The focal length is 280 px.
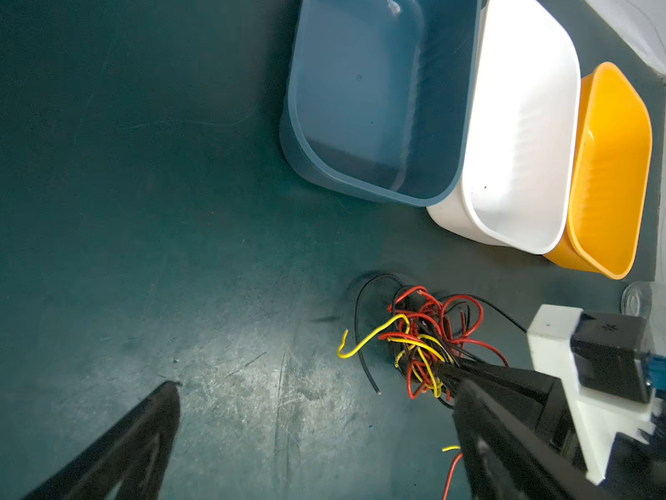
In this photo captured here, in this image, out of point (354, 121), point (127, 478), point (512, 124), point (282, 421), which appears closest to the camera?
point (127, 478)

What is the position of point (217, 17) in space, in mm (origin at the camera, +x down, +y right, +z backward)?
(-180, -96, -220)

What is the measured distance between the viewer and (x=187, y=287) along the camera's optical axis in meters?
0.214

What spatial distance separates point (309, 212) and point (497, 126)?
29.0cm

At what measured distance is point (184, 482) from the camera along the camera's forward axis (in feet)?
0.707

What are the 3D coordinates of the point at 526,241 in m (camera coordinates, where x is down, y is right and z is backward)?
(-0.010, 0.214, -0.328)

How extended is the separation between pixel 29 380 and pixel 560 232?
48.1 centimetres

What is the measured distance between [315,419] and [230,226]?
184 millimetres

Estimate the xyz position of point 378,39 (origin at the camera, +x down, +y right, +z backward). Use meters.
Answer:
(-0.204, 0.046, -0.288)

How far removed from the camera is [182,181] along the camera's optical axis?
0.210m

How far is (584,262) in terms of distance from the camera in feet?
1.207

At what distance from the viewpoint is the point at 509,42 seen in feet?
1.127

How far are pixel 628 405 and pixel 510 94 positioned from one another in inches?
14.38

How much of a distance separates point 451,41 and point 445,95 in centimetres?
5.3

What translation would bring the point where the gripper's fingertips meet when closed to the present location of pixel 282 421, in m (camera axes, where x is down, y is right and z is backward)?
(0.094, -0.038, -0.156)

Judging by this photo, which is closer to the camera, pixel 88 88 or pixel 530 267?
pixel 88 88

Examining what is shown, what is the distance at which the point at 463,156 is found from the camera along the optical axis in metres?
0.257

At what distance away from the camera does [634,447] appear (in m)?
0.185

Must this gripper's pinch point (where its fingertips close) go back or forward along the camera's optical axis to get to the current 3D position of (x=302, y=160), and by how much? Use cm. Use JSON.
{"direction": "forward", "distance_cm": 10.7}

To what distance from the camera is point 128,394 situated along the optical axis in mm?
197

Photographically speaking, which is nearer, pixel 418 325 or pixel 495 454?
pixel 495 454

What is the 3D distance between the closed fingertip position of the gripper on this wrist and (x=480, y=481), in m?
0.053

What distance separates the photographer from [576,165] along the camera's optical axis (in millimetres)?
340

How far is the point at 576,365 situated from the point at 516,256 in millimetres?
270

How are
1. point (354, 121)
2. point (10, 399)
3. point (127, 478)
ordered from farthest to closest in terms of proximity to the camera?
point (354, 121), point (10, 399), point (127, 478)

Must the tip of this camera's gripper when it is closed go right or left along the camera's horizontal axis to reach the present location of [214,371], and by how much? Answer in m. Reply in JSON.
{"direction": "left", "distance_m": 0.090}
